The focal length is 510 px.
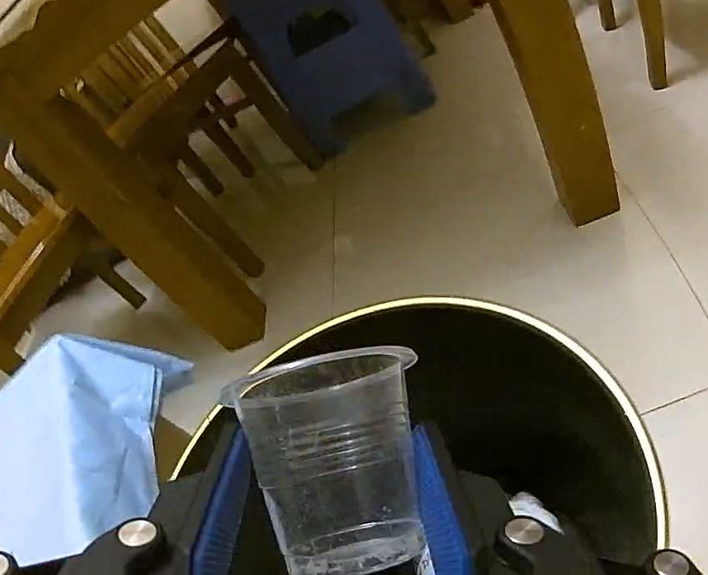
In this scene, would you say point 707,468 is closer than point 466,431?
No

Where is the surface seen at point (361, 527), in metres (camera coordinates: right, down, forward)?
(0.002, 0.058, 0.113)

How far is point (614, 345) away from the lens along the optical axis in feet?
2.100

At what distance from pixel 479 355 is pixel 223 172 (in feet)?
5.261

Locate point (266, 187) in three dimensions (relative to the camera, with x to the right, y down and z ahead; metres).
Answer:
(-0.255, -0.296, 1.465)

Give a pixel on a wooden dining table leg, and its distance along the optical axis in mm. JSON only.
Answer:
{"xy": [560, 81], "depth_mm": 622}

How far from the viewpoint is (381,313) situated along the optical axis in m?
0.263

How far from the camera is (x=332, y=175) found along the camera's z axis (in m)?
1.330

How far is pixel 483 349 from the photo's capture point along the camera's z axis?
9.87 inches

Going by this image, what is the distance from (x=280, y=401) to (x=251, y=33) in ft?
4.152

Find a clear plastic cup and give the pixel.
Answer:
(337,461)

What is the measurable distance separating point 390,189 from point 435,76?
543mm

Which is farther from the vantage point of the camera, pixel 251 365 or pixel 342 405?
pixel 251 365

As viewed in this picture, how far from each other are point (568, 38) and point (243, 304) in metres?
0.755

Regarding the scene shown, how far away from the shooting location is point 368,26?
3.837ft

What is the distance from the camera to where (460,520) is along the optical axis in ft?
0.273

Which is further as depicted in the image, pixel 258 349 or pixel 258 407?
pixel 258 349

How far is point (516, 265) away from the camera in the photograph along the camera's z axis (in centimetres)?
82.9

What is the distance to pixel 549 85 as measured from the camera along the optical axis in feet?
2.052
